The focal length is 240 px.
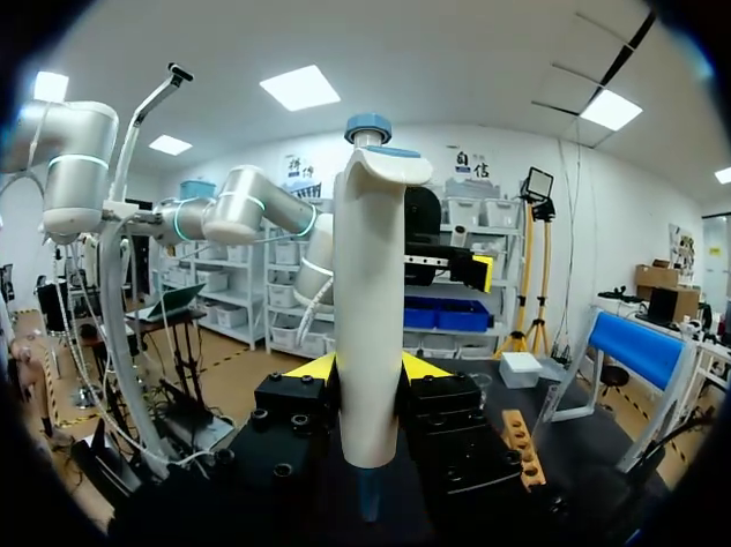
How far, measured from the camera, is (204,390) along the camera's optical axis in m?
1.470

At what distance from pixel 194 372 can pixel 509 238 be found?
2.700 m

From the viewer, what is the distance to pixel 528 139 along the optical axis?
1.991m

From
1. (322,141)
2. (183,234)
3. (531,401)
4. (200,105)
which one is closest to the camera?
(531,401)

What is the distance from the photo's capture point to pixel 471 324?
1769 mm

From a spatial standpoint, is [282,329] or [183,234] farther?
[282,329]

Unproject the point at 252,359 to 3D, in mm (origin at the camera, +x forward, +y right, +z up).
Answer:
(2204, -1162, -887)

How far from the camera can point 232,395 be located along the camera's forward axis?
4.986ft

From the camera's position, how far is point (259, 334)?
256.8 cm

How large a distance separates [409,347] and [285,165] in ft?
8.511

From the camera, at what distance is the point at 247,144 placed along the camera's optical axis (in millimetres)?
2870

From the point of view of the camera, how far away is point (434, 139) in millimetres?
2295

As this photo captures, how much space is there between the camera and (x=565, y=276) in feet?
6.474

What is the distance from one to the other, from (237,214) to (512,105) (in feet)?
8.282

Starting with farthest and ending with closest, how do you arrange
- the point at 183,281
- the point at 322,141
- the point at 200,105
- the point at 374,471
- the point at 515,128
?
the point at 183,281 > the point at 322,141 > the point at 515,128 > the point at 200,105 > the point at 374,471

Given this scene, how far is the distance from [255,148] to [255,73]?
163.9 centimetres

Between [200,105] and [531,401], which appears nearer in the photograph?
[531,401]

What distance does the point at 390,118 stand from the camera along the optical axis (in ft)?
7.524

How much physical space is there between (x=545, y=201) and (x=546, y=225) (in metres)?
0.228

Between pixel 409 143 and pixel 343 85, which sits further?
pixel 409 143

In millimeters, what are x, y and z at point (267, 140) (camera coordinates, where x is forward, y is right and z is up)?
(2809, -1367, 1830)

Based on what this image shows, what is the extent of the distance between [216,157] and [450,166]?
3584 mm

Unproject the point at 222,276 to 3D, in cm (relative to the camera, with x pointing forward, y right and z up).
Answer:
(286.8, -191.9, -4.9)
